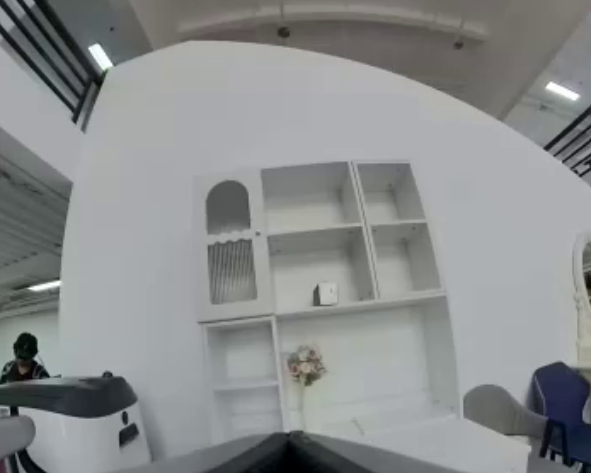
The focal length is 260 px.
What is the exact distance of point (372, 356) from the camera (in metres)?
1.062

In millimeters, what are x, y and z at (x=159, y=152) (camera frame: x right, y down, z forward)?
(-838, -563, 1543)

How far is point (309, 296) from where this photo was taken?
3.880 ft

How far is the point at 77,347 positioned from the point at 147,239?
743mm

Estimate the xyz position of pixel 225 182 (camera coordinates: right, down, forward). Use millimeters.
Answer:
(-299, -240, 1129)

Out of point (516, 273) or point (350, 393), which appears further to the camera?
point (516, 273)

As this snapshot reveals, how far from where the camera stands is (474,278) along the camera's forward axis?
47.82 inches

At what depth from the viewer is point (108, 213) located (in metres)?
1.390

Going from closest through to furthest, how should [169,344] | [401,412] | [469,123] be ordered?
[401,412]
[169,344]
[469,123]

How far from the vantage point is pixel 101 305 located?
1.167m

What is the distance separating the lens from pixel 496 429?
2.741ft

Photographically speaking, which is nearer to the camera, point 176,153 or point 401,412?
point 401,412

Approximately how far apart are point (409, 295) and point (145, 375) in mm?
1275

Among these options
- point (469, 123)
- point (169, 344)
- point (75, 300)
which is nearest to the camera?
point (169, 344)

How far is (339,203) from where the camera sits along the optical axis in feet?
4.502

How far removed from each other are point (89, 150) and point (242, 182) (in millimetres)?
1435

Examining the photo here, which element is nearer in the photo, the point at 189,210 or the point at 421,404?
the point at 421,404

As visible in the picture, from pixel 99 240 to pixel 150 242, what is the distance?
14.70 inches

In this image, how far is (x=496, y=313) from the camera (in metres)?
1.138

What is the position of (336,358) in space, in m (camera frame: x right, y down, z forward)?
(0.191, 0.541, 1.062)

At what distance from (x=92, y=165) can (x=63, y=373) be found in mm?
1376

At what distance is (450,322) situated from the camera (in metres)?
0.902

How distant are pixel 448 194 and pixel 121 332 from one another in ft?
6.386
